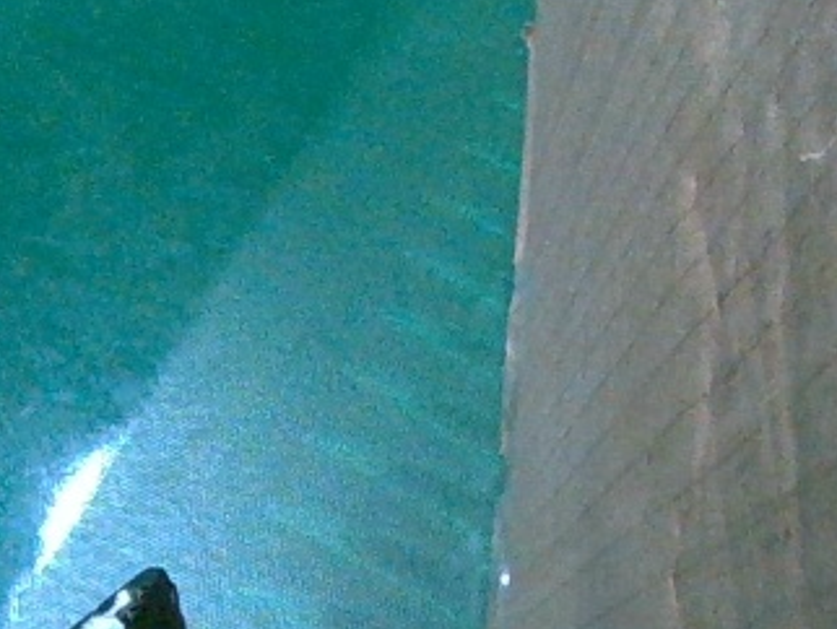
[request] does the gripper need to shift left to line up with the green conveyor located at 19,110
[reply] yes
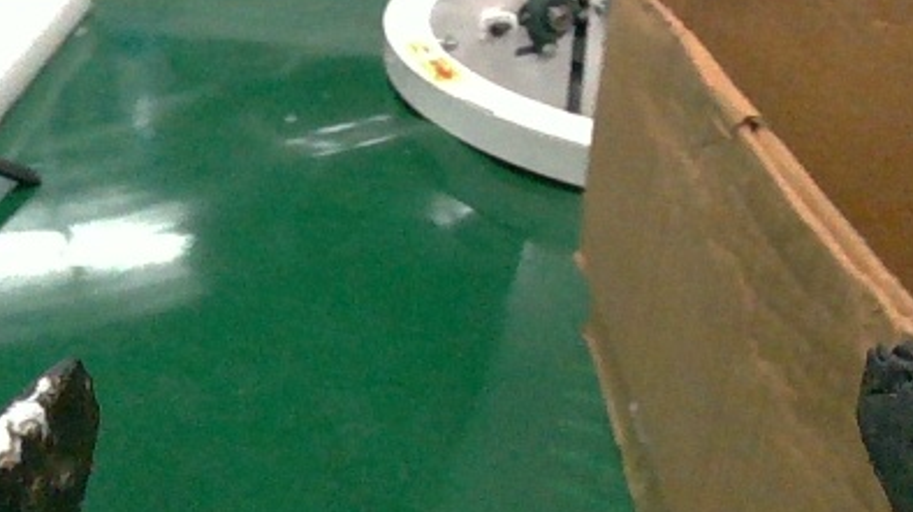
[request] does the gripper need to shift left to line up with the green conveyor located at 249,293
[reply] yes
